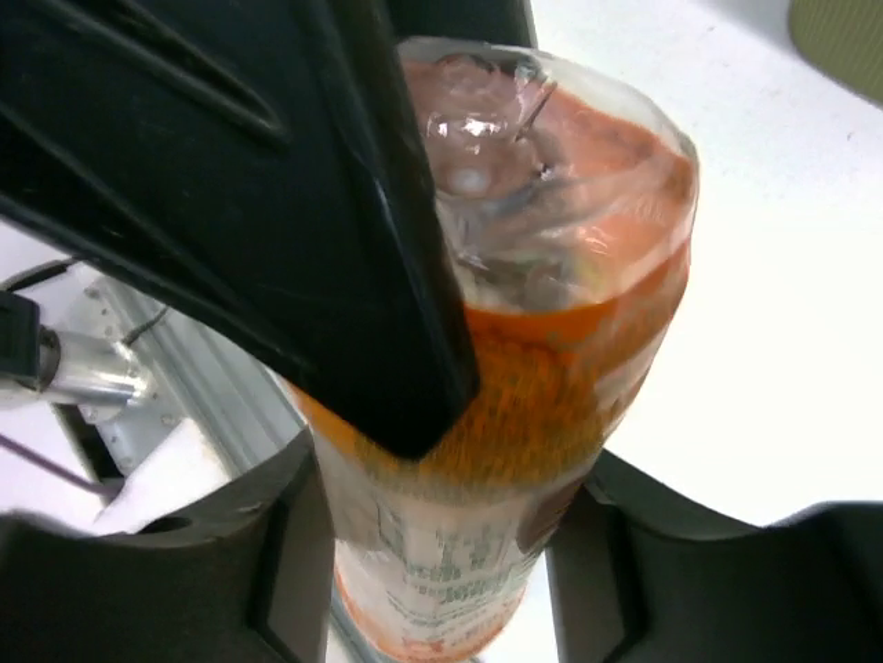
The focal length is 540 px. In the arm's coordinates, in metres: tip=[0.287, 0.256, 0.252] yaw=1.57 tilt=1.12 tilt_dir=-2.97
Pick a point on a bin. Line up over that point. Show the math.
Bin: pixel (845, 33)
Where the gripper would land: (440, 420)
Error right in the image ≈ 0.205 m
Error up in the image ≈ 0.264 m
Image right, in the arm's axes = (cos(yaw), sin(yaw)) = (cos(1.57), sin(1.57)) = (0.001, 1.000)
Image up, in the arm's axes = (-sin(yaw), cos(yaw)) = (-1.000, 0.001)
Move = error right × image right + error up × image up = 0.205 × (0.001, 1.000) + 0.264 × (-1.000, 0.001) = (-0.264, 0.205) m
Target = tip + move = (0.287, 0.256) + (-0.264, 0.205) = (0.023, 0.461) m
Length of the move = √((-0.264)² + 0.205²) = 0.334 m
Lined up before moving (within 0.02 m)? 0.334 ≥ 0.02, so no
